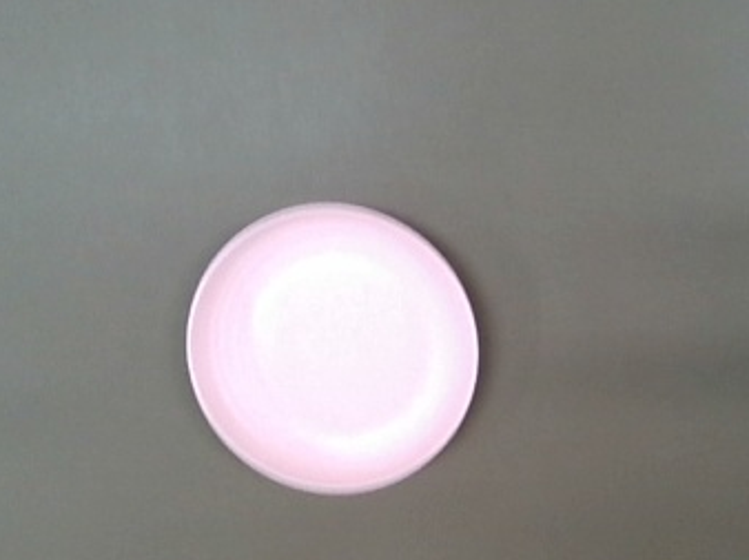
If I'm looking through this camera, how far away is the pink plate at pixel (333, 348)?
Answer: 23.6 inches
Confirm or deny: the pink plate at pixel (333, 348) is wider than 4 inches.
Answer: yes
